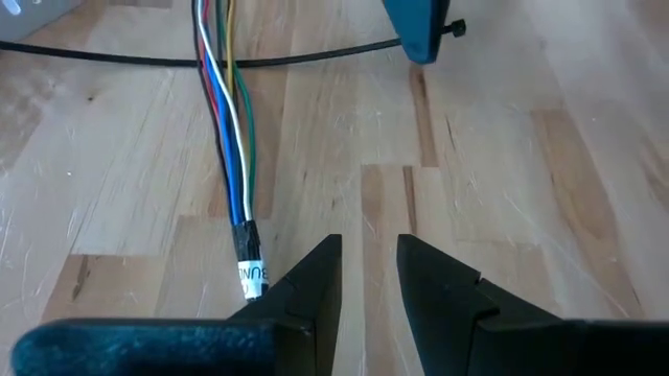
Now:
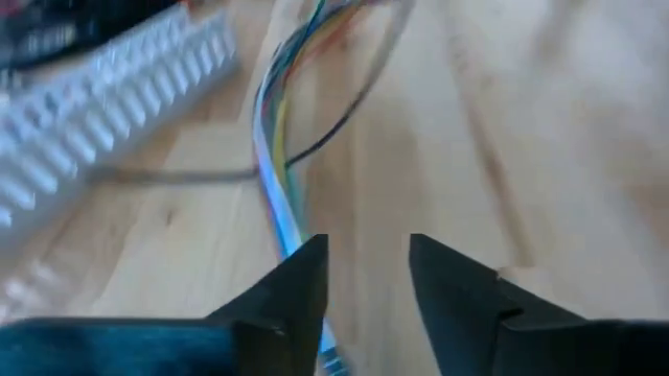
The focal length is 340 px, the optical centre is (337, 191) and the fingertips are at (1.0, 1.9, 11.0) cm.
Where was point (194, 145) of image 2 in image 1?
[122, 25]
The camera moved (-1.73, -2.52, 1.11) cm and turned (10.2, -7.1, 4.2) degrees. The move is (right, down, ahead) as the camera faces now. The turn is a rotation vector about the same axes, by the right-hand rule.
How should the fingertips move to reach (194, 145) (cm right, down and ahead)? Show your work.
Match in image 1: (122, 25)
Lens distortion: small
Corrected for the turn = (122, 25) rotated by (-10.2, 7.1, -4.2) degrees = (180, 115)
Disparity in y = 115 − 145 = -30 px
Pixels from centre = 115 − 191 = -76 px
Depth = (focal length × move down − pixels from centre × move ahead) ÷ disparity = (340 × (-2.52) − (-76) × 1.11) ÷ (-30) = (-856.8 − (-84.36)) ÷ (-30) = -772.44 ÷ (-30) = 25.7 cm
Right of the camera = (x − centre x) × depth ÷ focal length = (194 − 337) × 25.7 ÷ 340 = -10.8 cm
Down from the camera = (y − centre y) × depth ÷ focal length = (145 − 191) × 25.7 ÷ 340 = -3.5 cm
Offset = (right, down, depth) − fingertips = (-10.8, -3.5, 25.7) − (1.0, 1.9, 11.0) = (-11.8, -5.4, 14.7) cm
Would the fingertips close on that exact spot? no
